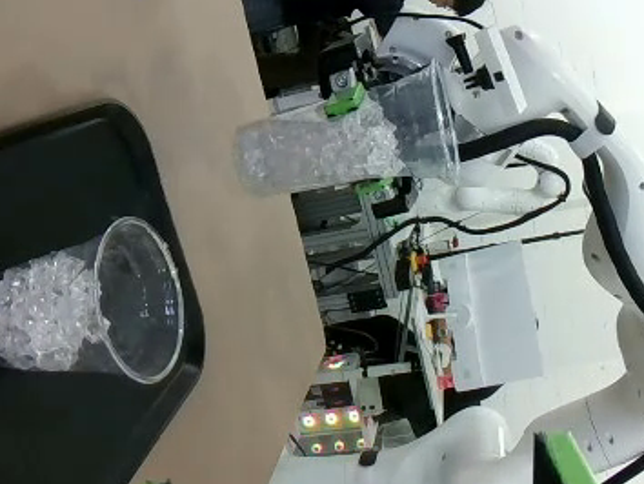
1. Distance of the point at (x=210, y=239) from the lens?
From the lens, the point at (x=210, y=239) is about 0.713 m away.
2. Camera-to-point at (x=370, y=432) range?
Measured from the camera, the point at (x=370, y=432) is 3.307 m away.
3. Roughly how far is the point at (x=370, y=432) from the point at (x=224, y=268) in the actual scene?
The vector from the point at (x=370, y=432) to the point at (x=224, y=268) has a length of 2.768 m.
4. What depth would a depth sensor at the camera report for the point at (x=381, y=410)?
The camera depth at the point at (x=381, y=410) is 3.354 m.
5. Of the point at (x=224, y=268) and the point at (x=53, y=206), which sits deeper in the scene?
In terms of distance to the camera, between the point at (x=224, y=268) and the point at (x=53, y=206) the larger belongs to the point at (x=224, y=268).
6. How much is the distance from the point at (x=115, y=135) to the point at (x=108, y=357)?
Measured point to point, the point at (x=115, y=135) and the point at (x=108, y=357) are 0.276 m apart.
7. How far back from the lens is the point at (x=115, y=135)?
The camera sees the point at (x=115, y=135) at a depth of 0.547 m.
